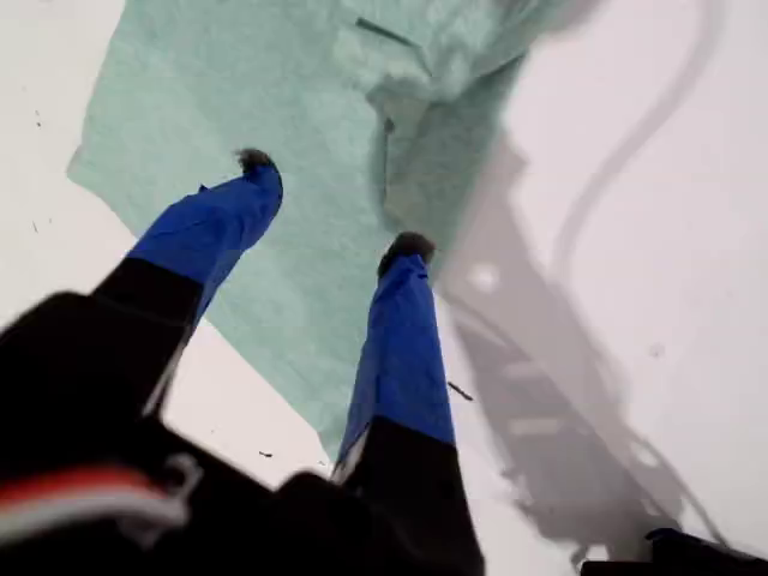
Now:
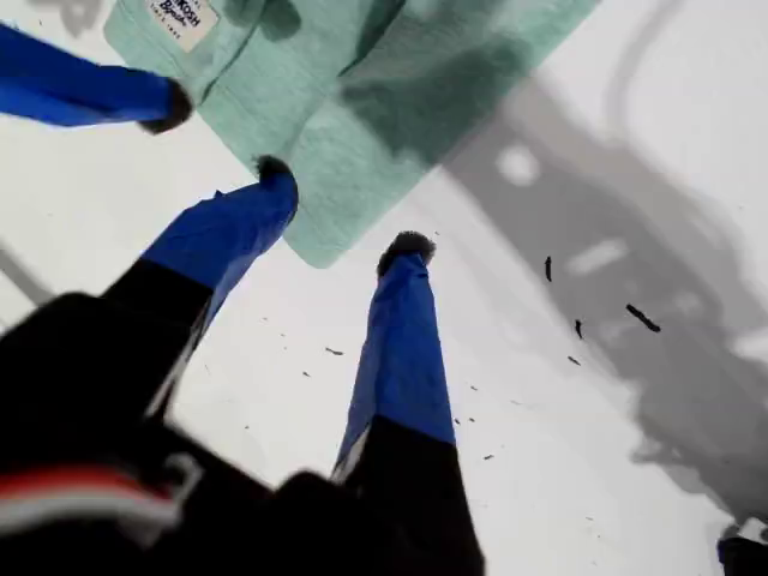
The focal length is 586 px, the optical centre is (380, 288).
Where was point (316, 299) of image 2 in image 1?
[248, 404]
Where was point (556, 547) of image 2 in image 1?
out of view
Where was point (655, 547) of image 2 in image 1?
out of view
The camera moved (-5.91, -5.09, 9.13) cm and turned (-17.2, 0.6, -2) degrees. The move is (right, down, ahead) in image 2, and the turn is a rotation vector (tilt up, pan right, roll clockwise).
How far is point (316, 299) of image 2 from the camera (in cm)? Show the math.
Match in image 1: (248, 404)
Lens distortion: small
With the camera's turn undone = (248, 404) rotated by (17.2, -0.6, 2) degrees = (242, 222)
Shift in y = 222 - 299 = -77 px
Pixels from centre = 222 - 288 = -66 px
Depth = (focal length * move down - pixels from centre * move ahead) / shift = (586 * (-5.09) - (-66) * 9.13) / (-77) = (-2982.74 - (-602.58)) / (-77) = -2380.16 / (-77) = 30.9 cm
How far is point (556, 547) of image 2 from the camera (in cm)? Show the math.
Match in image 1: out of view, so can't triangulate
Depth by eye: about 30.9 cm
